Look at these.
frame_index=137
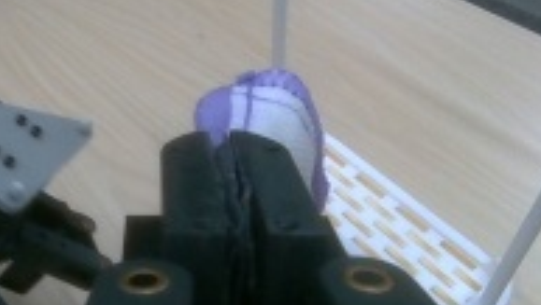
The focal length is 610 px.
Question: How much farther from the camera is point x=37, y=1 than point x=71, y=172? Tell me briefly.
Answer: Taking point x=71, y=172 as the reference, point x=37, y=1 is farther away by 13.5 centimeters.

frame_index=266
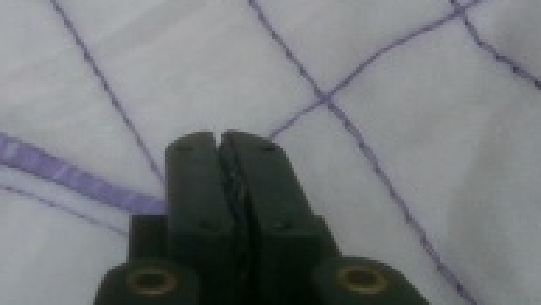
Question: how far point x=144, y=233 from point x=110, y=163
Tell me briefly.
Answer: Going straight from point x=144, y=233 to point x=110, y=163 covers 6.6 centimeters.

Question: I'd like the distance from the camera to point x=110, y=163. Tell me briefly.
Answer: The range from the camera to point x=110, y=163 is 14.9 centimeters.

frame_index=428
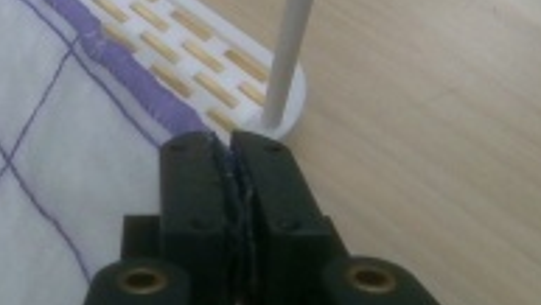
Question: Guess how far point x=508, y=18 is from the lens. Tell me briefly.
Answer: The distance from the camera to point x=508, y=18 is 30.3 centimeters.

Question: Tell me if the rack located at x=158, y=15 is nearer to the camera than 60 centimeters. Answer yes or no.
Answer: Yes

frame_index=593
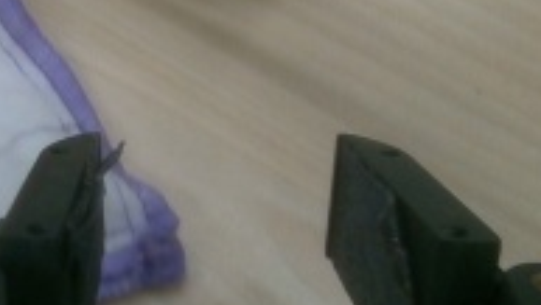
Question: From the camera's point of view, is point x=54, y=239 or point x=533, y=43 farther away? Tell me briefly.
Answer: Between point x=533, y=43 and point x=54, y=239, the one lying at greater depth is point x=533, y=43.

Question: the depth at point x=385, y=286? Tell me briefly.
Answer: The camera is separated from point x=385, y=286 by 8.9 centimeters.

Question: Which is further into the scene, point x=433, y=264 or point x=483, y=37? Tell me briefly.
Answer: Checking point x=433, y=264 against point x=483, y=37, the farther from the camera turns out to be point x=483, y=37.

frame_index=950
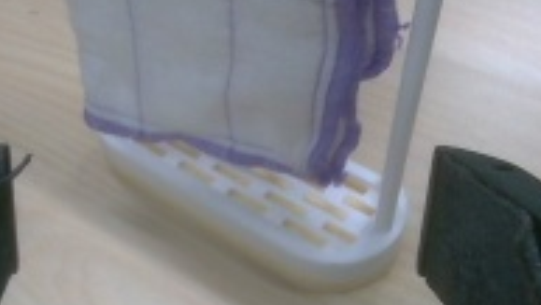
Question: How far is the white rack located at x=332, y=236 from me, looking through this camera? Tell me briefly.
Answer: Measured from the camera, the white rack located at x=332, y=236 is 28.3 centimeters away.

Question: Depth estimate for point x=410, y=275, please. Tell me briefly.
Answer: The distance from the camera to point x=410, y=275 is 28.4 centimeters.

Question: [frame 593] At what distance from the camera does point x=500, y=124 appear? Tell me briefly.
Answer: Relative to the camera, point x=500, y=124 sits at a depth of 18.1 centimeters.

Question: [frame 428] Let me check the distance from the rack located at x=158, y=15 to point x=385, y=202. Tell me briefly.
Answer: The direct distance between the rack located at x=158, y=15 and point x=385, y=202 works out to 12.1 centimeters.

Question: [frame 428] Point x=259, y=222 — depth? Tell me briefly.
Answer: The range from the camera to point x=259, y=222 is 8.5 centimeters.

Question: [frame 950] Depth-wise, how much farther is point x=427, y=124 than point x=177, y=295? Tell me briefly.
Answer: How much farther point x=427, y=124 is than point x=177, y=295 from the camera: 7.0 centimeters.

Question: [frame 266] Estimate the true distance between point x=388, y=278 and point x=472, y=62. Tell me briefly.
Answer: The distance separating point x=388, y=278 and point x=472, y=62 is roughly 10.5 centimeters.

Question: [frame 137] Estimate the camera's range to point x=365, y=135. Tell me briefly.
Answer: The camera is separated from point x=365, y=135 by 43.5 centimeters.

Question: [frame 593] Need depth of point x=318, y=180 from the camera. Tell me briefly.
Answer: The distance between the lens and point x=318, y=180 is 16.7 centimeters.

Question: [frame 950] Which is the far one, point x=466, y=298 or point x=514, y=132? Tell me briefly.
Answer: Of the pair point x=466, y=298 and point x=514, y=132, the one farther out is point x=514, y=132.

